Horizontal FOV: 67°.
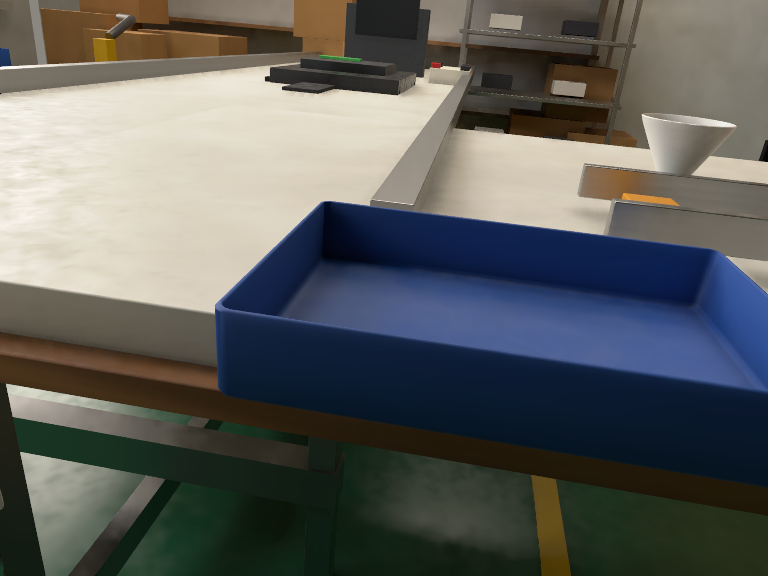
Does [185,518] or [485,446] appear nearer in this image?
[485,446]

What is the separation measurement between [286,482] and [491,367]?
80.4 centimetres

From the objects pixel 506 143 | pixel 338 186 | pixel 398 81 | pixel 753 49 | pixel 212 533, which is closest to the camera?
pixel 338 186

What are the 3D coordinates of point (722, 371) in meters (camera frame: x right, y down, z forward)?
(0.248, 0.061, 0.426)

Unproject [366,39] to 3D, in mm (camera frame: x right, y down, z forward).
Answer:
(-106, -1512, 3539)

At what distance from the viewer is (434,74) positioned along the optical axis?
3.188 meters

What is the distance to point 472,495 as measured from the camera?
140.3 centimetres

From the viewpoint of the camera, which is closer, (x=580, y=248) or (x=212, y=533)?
(x=580, y=248)

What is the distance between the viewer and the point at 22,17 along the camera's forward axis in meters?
5.069

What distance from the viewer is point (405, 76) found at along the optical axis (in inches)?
103.47

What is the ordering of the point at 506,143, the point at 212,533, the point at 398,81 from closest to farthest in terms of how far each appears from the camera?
the point at 212,533
the point at 506,143
the point at 398,81

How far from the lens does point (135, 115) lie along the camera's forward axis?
4.583 ft

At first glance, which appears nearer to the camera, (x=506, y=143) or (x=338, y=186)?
(x=338, y=186)

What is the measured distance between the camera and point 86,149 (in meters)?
0.932

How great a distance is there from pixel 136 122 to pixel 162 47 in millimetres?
3361

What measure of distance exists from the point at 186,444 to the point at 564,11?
15.532ft

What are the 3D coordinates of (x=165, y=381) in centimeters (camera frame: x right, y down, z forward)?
(-16.9, 7.2, 45.1)

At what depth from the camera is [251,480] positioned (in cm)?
103.5

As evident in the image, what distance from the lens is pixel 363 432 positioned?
0.439m

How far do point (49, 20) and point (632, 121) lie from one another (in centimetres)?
455.8

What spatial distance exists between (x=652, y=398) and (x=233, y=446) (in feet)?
2.874

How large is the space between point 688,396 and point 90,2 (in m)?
5.166

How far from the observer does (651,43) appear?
463.4 centimetres
